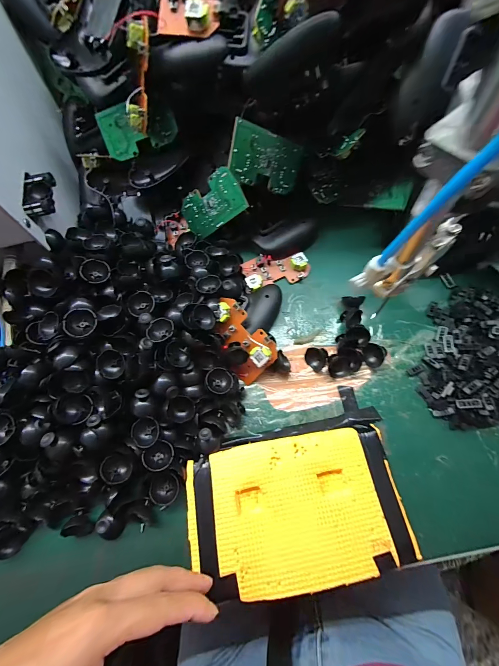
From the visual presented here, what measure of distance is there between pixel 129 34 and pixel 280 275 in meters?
0.272

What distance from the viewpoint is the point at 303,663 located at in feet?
0.961

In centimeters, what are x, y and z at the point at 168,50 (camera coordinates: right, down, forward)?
(-7.9, -27.6, 28.5)

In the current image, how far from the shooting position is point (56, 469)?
0.272 metres

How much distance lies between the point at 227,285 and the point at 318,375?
0.476ft

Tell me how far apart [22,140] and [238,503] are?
44.9 cm

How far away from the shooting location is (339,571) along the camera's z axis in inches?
9.70

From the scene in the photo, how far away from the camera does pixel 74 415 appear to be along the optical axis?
268 millimetres

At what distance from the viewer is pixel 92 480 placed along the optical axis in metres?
0.270

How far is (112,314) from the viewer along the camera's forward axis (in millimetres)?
291

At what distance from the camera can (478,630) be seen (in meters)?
0.816

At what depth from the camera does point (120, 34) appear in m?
0.275

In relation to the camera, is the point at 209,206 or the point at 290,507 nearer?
the point at 290,507

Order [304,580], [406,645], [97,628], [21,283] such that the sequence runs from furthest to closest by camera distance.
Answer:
[406,645] > [21,283] > [304,580] > [97,628]

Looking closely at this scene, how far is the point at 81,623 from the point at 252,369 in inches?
8.82

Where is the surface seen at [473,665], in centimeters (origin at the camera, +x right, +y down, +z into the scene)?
(60.9, 90.3, 79.3)

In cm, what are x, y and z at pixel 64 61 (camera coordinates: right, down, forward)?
(-19.4, -28.3, 30.5)

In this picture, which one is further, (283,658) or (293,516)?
(283,658)

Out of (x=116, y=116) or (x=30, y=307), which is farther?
(x=116, y=116)

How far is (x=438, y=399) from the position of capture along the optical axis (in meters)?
0.306

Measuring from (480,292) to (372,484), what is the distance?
10.25 inches

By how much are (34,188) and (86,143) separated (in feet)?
0.505

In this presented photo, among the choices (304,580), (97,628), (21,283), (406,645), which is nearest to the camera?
(97,628)
